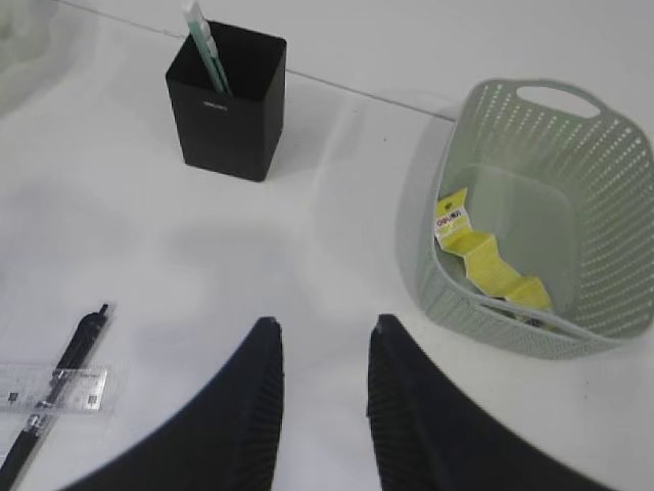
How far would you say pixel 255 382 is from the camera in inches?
3.41

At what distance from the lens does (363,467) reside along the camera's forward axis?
0.335 meters

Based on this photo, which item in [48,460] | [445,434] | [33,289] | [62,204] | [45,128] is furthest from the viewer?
[45,128]

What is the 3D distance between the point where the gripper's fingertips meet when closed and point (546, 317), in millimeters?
220

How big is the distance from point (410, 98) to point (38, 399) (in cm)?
41.3

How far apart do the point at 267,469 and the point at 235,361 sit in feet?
0.068

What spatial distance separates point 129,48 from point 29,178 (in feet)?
0.576

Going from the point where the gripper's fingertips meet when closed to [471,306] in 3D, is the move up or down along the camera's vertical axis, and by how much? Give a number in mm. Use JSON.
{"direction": "down", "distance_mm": 26}

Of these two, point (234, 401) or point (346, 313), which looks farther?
point (346, 313)

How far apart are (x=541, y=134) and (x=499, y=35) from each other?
200 mm

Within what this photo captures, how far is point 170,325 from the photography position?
0.373 m

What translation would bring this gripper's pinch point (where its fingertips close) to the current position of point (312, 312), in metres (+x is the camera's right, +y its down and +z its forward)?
(-0.012, 0.042, 0.268)

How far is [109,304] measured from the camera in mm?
377

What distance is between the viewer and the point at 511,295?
1.278ft

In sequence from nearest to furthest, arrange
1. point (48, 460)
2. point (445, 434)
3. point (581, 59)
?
point (445, 434) < point (48, 460) < point (581, 59)

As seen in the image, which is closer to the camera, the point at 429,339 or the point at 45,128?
the point at 429,339

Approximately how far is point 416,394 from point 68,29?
0.576 metres

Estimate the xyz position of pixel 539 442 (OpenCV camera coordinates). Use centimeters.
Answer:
(14.8, 15.2, 35.5)

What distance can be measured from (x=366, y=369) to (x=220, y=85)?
0.864 feet

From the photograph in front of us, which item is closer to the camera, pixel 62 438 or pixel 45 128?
pixel 62 438

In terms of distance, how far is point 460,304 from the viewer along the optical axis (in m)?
0.326

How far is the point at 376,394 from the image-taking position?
0.109 m

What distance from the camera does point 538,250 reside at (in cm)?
43.7

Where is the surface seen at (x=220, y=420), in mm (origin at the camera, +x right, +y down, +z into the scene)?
(-16, 29, 76)

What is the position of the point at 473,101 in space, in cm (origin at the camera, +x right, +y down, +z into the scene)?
(12.0, -10.3, 41.7)

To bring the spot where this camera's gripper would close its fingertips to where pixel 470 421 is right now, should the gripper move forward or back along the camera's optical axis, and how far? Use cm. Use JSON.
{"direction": "back", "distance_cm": 4.6}

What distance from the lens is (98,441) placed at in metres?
0.329
